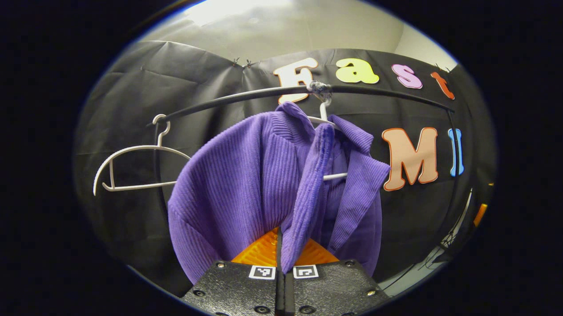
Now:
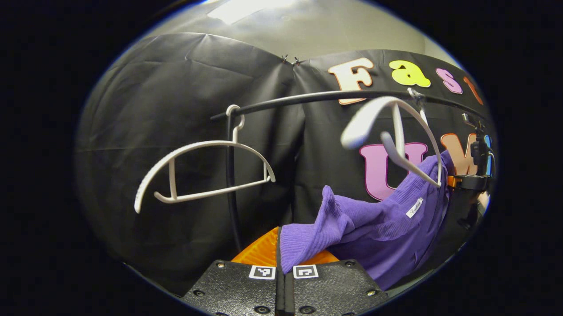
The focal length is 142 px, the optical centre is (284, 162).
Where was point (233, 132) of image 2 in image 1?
[158, 137]
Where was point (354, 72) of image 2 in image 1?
[297, 72]
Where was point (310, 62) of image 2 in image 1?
[259, 64]
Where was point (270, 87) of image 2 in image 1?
[213, 92]
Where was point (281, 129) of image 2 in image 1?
[218, 131]
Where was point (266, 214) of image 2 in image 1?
hidden
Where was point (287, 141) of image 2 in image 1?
hidden
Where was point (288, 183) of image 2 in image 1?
hidden
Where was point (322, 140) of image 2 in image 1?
hidden
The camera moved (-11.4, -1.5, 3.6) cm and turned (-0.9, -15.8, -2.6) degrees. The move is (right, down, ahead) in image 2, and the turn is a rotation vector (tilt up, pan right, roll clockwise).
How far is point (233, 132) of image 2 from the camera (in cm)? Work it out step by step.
In image 1: (158, 137)
Lens distortion: too large to triangulate
Estimated depth ~ 26.6 cm
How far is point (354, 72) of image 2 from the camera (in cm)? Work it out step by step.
In image 1: (297, 72)
Lens distortion: too large to triangulate
Estimated depth ~ 57.0 cm
